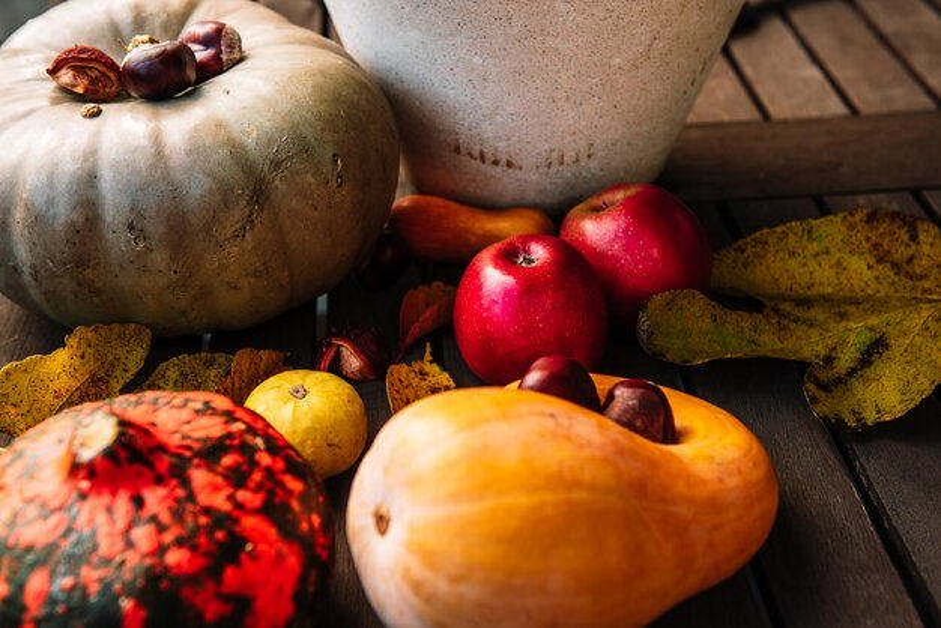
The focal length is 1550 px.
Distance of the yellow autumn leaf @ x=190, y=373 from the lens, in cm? 81.3 cm.
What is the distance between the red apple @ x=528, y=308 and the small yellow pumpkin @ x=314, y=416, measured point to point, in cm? 12.6 cm.
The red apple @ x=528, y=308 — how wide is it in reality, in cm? 7.9 cm.
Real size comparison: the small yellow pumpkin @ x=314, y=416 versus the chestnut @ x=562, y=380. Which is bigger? The small yellow pumpkin.
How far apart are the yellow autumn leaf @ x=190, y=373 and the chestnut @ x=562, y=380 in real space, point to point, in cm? 22.1 cm.
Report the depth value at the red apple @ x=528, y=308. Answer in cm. 79.7 cm.
